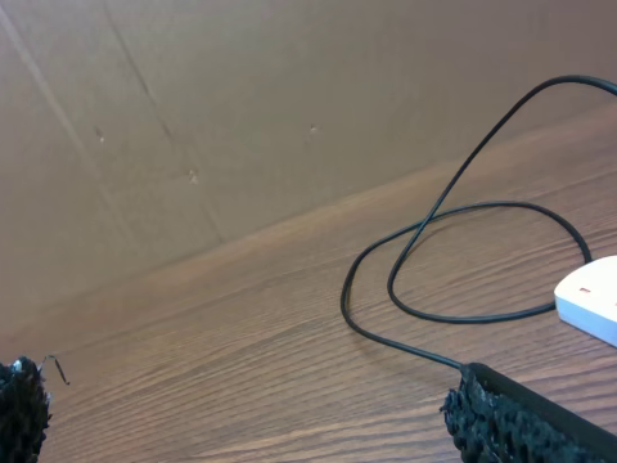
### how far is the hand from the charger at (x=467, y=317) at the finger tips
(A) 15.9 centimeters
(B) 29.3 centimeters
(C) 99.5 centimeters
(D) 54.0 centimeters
(B) 29.3 centimeters

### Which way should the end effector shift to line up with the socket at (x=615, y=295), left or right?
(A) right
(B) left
(A) right

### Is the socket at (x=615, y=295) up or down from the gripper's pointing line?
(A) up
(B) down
(B) down

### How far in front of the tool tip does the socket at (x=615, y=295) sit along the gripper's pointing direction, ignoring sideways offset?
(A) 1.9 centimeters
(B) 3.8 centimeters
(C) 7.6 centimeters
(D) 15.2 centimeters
(D) 15.2 centimeters

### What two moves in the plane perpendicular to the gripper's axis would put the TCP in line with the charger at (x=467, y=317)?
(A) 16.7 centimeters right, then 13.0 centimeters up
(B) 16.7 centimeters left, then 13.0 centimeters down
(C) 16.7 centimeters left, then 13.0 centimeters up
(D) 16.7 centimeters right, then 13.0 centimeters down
(D) 16.7 centimeters right, then 13.0 centimeters down

